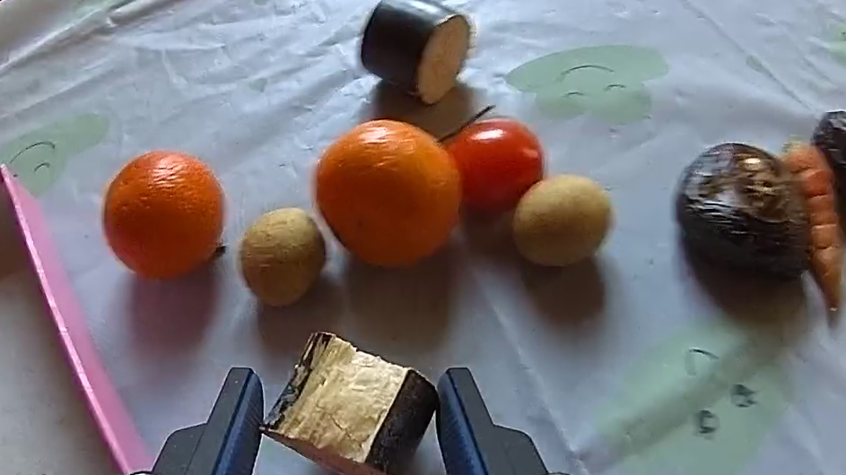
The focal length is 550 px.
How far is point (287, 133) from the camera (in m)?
0.20
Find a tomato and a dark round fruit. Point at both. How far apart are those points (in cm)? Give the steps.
Tomato: at (496, 154), depth ≈ 15.3 cm
Dark round fruit: at (741, 206), depth ≈ 12.7 cm
Difference across the image ≈ 7.0 cm
Depth difference = 15.3 − 12.7 = 2.6 cm
Straight-line distance = √(difference across the image² + depth difference²) = √(7.0² + 2.6²) = 7.5 cm
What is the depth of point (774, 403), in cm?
11.5
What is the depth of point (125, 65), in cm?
23.7
